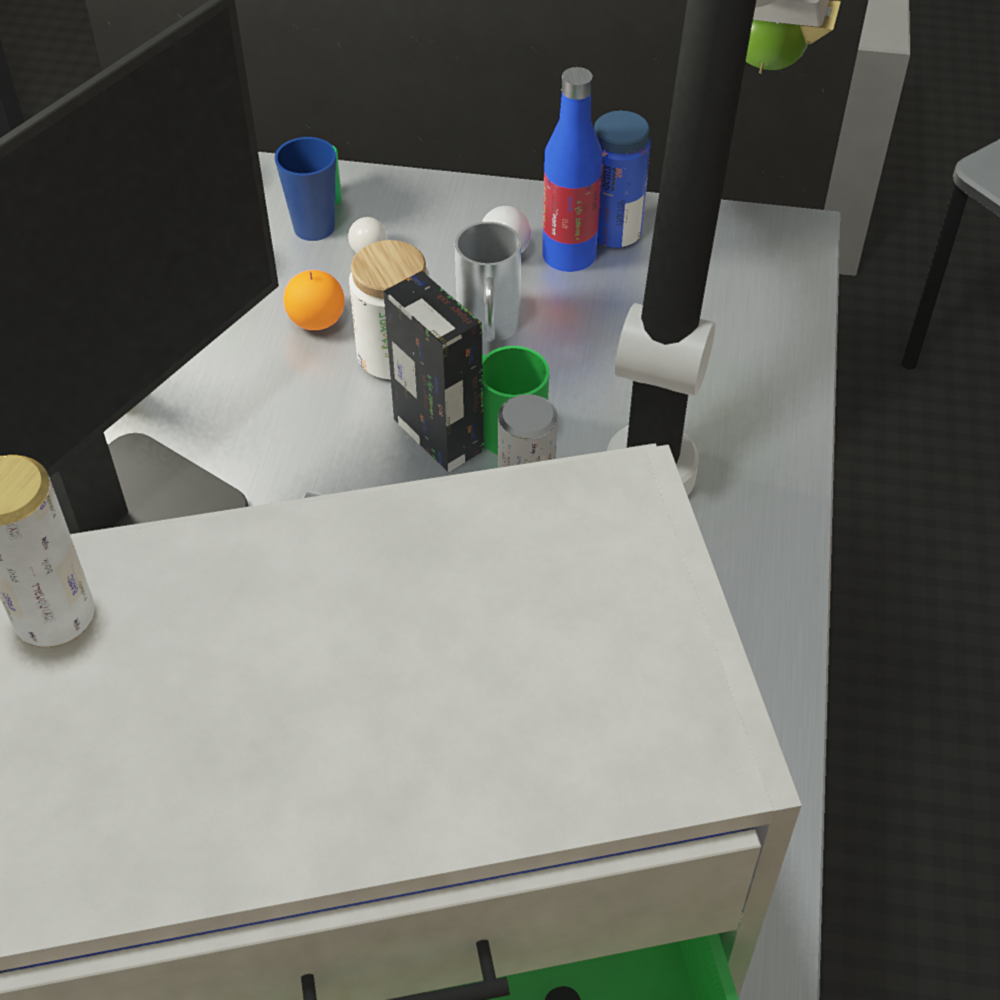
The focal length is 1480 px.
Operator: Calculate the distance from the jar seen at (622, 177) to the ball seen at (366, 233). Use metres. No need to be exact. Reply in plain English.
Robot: Roughly 0.3 m.
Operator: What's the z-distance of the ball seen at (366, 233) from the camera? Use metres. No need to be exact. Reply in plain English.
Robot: Maybe 1.6 m.
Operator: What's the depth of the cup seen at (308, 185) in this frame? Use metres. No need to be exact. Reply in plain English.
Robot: Looks like 1.6 m.
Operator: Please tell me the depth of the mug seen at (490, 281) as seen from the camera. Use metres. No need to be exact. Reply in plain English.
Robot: It's roughly 1.5 m from the lens.
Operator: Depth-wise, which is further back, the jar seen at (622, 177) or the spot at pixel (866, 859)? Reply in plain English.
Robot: The spot at pixel (866, 859) is the more distant one.
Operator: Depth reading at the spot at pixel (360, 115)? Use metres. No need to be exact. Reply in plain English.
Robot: Estimated at 2.0 m.
